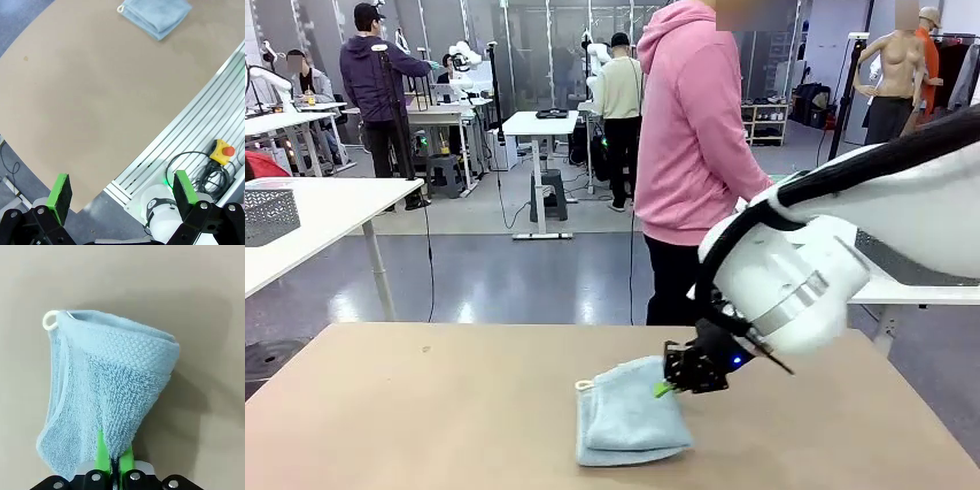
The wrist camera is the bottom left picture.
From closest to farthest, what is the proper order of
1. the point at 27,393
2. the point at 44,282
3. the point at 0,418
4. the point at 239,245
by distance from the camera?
the point at 239,245
the point at 44,282
the point at 27,393
the point at 0,418

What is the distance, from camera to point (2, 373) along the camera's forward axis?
35.5cm

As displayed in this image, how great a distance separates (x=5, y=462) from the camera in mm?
378

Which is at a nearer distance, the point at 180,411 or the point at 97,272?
the point at 180,411

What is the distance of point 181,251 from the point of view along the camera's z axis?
0.180 meters

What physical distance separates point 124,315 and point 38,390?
15.7cm

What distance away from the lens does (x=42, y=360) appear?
29.1cm

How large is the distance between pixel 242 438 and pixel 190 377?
0.207 ft

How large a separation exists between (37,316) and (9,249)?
0.539 feet

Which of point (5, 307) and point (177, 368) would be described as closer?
point (177, 368)

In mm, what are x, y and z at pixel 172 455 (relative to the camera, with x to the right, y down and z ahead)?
(43, 76, 196)

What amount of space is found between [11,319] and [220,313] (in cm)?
29.4

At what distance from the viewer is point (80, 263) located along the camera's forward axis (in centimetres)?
24.5

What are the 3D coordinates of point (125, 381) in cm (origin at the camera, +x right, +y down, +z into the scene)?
(0.2, 0.8, 13.0)

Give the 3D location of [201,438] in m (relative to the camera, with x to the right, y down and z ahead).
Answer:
(0.064, 0.056, 0.181)

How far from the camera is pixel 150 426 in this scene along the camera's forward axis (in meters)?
0.207

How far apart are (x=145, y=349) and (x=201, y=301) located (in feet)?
0.267

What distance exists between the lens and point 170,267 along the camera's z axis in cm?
18.7

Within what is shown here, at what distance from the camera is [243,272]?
0.153 m

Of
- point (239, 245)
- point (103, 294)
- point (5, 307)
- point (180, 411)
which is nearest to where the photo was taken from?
point (239, 245)

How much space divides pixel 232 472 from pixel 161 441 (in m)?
0.068

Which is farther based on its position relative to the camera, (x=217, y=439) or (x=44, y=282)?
(x=44, y=282)

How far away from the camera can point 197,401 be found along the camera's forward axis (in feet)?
0.597
